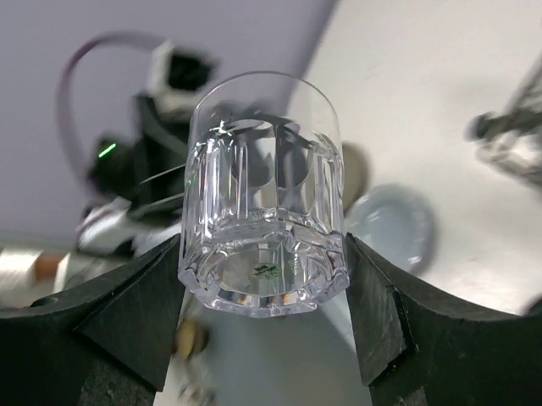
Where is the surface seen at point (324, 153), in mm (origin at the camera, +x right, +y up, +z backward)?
(22, 22, -153)

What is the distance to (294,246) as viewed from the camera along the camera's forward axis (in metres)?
0.130

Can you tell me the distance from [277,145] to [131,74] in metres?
0.676

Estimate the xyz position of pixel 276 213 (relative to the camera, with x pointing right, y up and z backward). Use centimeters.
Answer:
(0.0, -0.5, -12.9)

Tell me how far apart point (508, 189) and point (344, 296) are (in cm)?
28.7

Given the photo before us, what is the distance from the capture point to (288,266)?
137mm

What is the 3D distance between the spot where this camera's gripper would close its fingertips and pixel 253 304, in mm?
27

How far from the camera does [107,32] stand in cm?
64.7

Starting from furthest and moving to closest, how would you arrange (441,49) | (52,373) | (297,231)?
(441,49) > (297,231) > (52,373)

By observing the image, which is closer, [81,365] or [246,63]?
[81,365]

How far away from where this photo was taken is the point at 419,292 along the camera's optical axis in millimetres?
83

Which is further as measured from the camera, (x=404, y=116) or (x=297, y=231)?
(x=404, y=116)

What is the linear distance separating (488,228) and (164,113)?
0.379 m

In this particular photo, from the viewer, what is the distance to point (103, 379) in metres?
0.077

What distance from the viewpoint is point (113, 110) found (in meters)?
0.708

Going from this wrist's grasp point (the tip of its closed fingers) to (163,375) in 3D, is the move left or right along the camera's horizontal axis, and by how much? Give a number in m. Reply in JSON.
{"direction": "left", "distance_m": 0.034}

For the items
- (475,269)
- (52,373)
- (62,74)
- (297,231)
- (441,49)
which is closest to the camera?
(52,373)

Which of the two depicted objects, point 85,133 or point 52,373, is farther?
point 85,133

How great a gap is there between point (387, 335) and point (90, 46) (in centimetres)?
76.1

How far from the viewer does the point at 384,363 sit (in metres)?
0.091

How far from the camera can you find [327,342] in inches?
22.13

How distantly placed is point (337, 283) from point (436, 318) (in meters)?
0.079

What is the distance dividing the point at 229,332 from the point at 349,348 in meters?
0.412

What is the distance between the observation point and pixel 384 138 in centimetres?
55.5

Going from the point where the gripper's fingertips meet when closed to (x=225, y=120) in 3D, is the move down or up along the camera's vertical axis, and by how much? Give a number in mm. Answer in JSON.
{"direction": "up", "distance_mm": 55}

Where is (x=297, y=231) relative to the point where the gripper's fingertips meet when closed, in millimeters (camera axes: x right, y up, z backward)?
(13, 7, 21)

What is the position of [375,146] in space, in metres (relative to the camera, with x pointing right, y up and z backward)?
(0.167, 0.094, -0.568)
